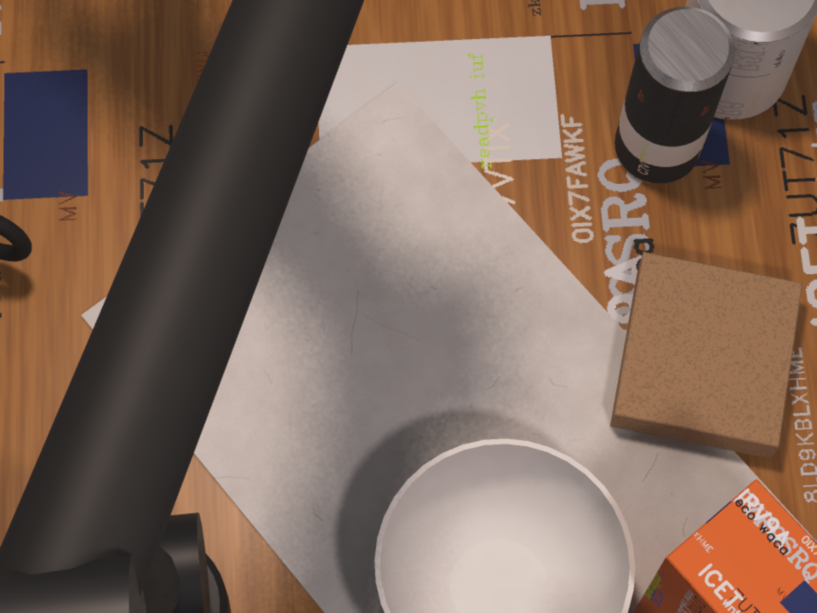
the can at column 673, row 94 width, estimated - 5.1 cm
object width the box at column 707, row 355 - 9.6 cm
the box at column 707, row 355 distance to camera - 115.9 cm
